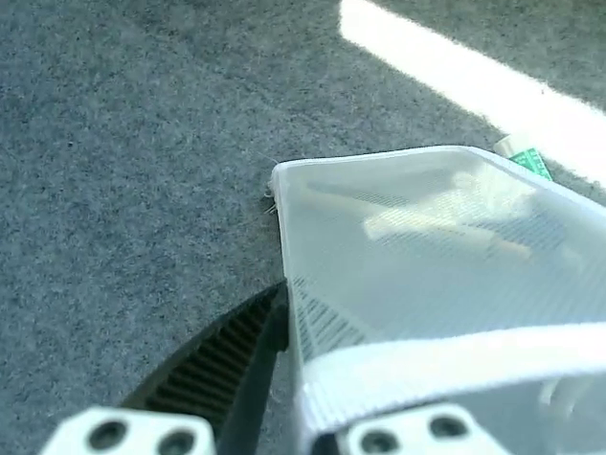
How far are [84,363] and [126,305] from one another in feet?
0.132

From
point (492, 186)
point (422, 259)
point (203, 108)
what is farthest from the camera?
point (203, 108)

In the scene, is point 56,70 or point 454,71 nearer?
point 454,71

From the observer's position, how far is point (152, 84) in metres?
0.263

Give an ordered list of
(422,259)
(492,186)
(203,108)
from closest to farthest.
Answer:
(422,259), (492,186), (203,108)

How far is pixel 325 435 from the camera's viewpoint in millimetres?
80

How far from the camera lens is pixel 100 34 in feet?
0.889

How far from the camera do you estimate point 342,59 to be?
251 mm

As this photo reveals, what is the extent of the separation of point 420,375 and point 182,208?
7.56 inches

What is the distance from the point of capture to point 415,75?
245 millimetres

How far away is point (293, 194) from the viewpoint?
234 millimetres

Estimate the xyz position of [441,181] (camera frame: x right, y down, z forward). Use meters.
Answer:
(0.076, -0.025, 0.238)

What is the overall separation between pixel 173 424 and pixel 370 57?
0.744 feet

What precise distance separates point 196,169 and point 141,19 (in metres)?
0.103

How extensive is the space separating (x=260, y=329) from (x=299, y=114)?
16.3cm

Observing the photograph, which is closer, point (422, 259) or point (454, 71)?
point (422, 259)

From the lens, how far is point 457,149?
23.9cm

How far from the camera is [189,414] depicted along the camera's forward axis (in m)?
0.082

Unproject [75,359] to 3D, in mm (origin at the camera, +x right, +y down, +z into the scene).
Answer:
(-130, 75, 248)

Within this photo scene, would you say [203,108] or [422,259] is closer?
[422,259]

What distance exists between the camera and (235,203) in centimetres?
24.8

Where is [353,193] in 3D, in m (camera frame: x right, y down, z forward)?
(0.028, -0.018, 0.235)

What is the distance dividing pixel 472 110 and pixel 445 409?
200 millimetres
